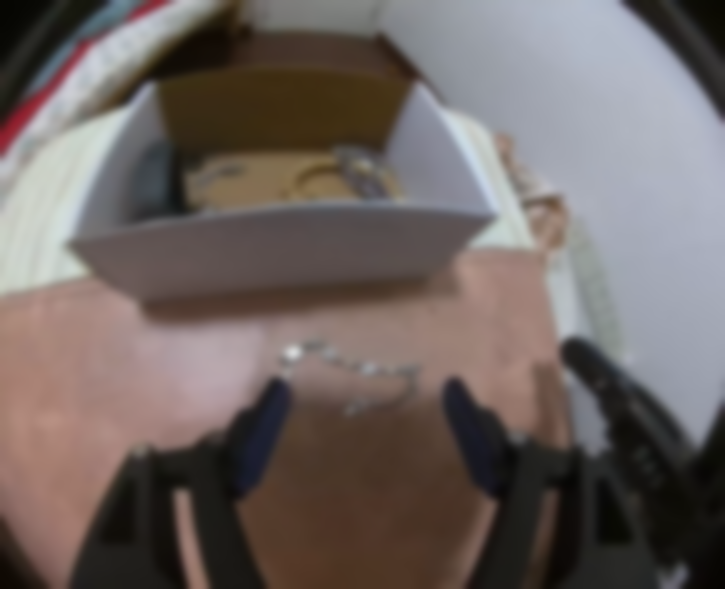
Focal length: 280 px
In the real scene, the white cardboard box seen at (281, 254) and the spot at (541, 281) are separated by eight inches, point to point.
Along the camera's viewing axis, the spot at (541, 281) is eight inches out.
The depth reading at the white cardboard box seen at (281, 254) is four inches.
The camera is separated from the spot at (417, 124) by six inches.
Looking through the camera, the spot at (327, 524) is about four inches away.
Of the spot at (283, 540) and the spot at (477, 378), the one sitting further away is the spot at (477, 378).
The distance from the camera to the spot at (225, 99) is five inches.
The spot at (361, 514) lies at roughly five inches from the camera.
